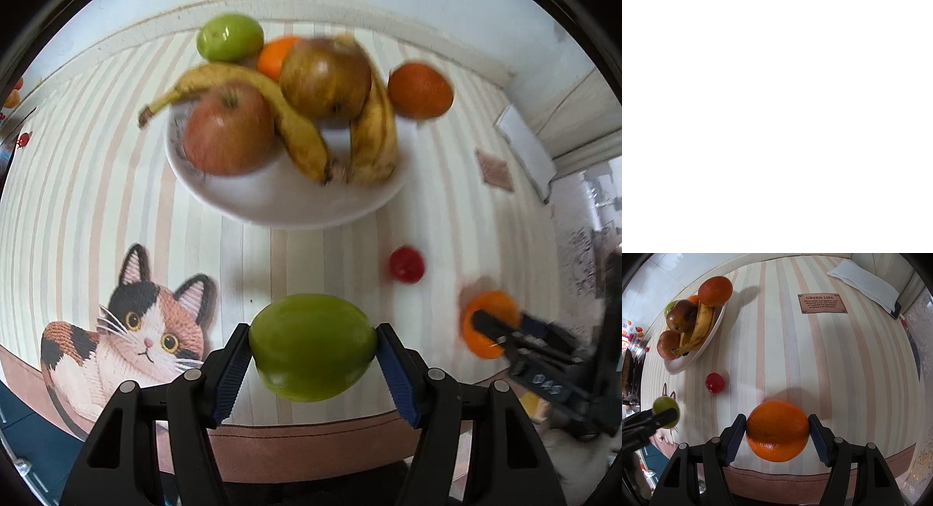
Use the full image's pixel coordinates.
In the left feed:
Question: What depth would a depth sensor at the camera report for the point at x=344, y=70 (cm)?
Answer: Approximately 10.9 centimeters

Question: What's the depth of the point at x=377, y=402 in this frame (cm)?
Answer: Approximately 18.5 centimeters

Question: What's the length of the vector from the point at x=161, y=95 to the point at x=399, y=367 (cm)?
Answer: Approximately 32.4 centimeters

